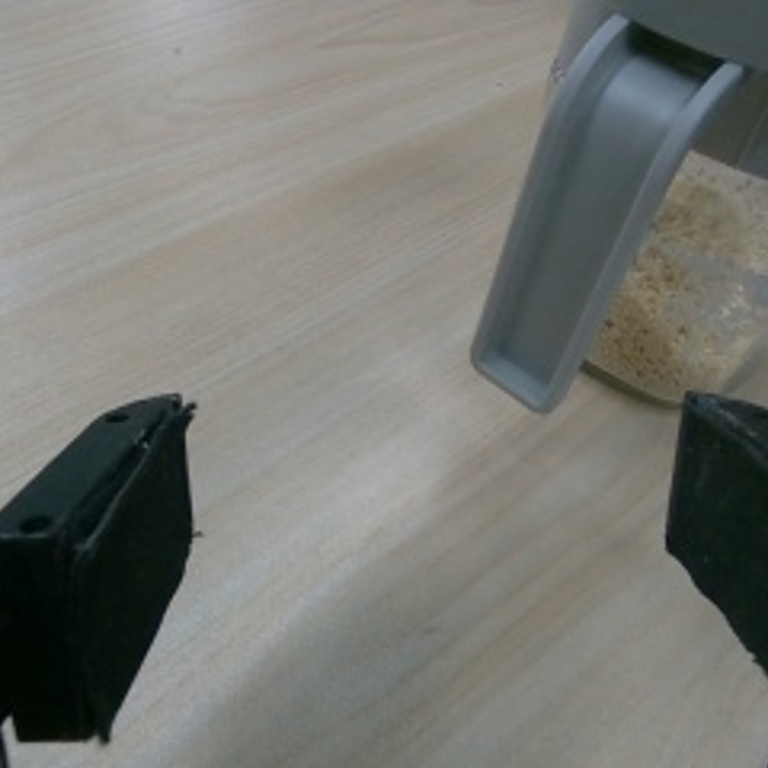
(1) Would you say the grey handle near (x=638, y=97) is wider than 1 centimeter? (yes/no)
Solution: Yes
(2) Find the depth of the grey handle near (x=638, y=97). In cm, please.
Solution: That's 11.0 centimeters.
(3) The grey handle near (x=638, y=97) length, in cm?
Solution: It measures roughly 6.9 centimeters.
